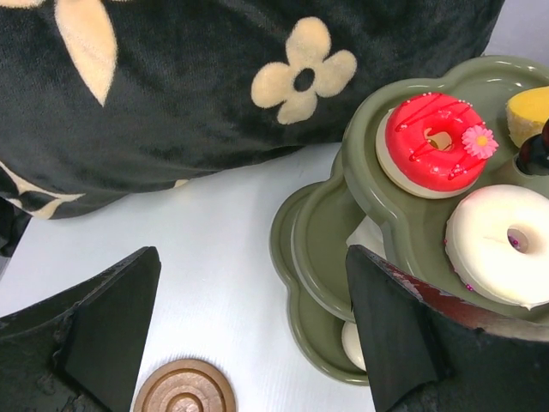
Operator: If you tore the picture into two strips with a vertical tear separating the red donut seen at [434, 171] from the yellow cake, which strip would the yellow cake be on, the left or right strip?
Robot: Right
Operator: Suppose the red donut seen at [434, 171] and the yellow cake swapped spots. In the image, which side of the yellow cake would the red donut seen at [434, 171] then be on: right or left?
Robot: Right
